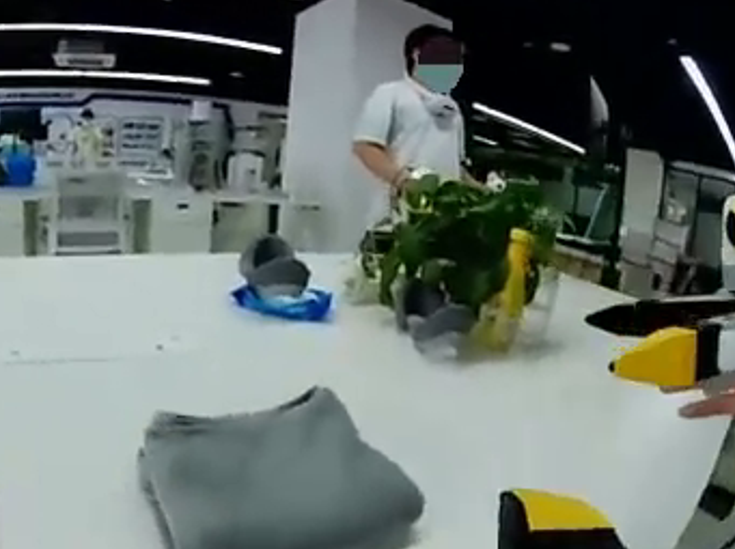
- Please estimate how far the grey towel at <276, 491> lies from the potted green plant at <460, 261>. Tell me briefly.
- Around 1.8 feet.
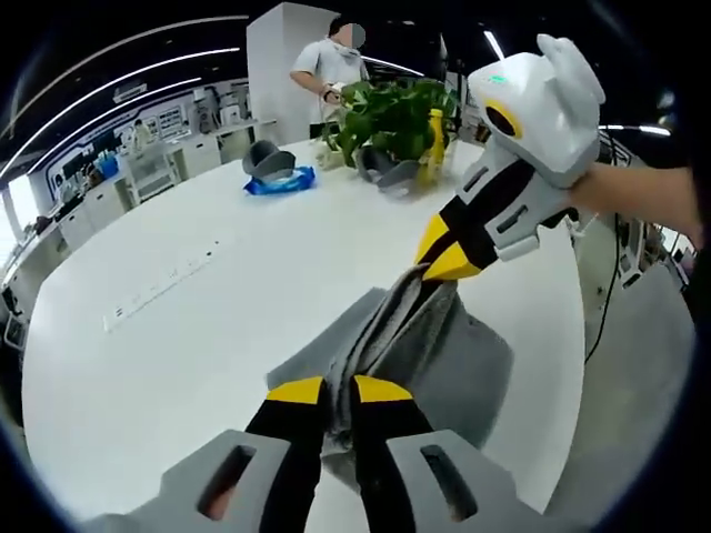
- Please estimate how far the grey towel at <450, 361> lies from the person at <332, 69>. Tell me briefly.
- Around 5.4 feet.
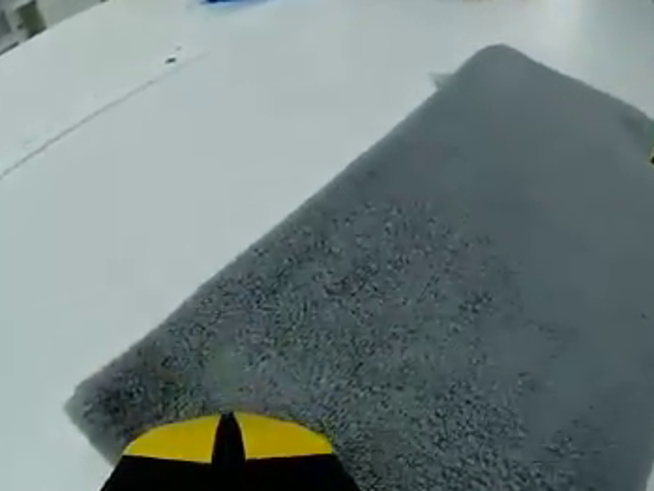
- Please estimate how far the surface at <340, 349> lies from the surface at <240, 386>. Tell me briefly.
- Around 0.1 feet.
